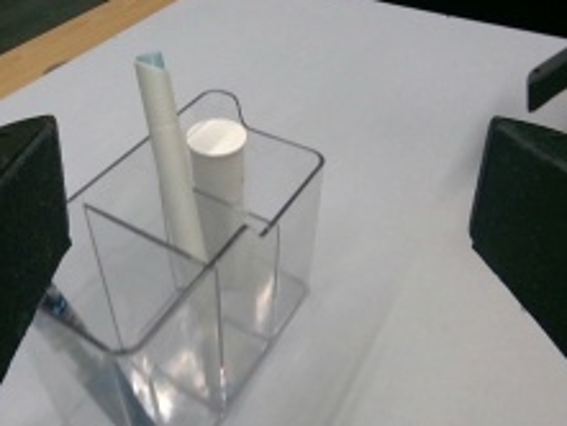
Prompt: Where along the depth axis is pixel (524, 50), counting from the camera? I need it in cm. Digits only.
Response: 48.7

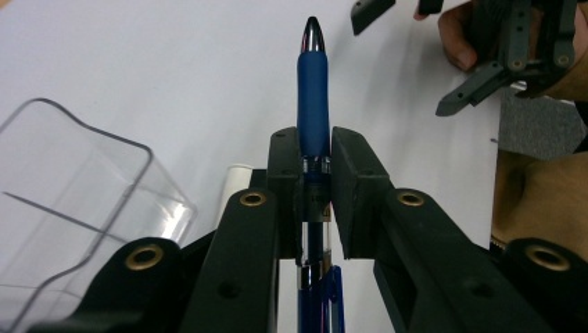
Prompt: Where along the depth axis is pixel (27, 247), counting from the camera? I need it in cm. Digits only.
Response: 21.0

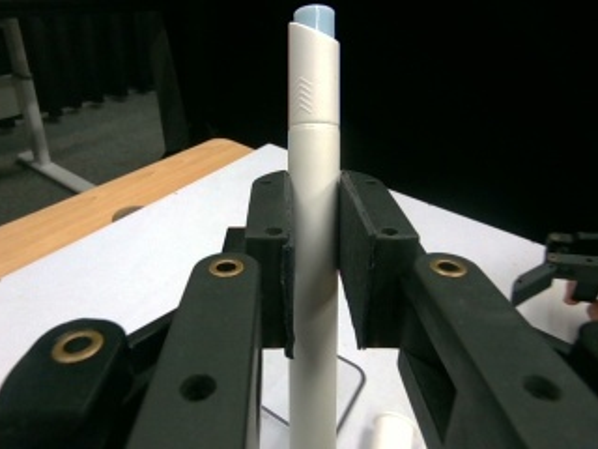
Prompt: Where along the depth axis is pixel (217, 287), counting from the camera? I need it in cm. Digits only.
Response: 6.9

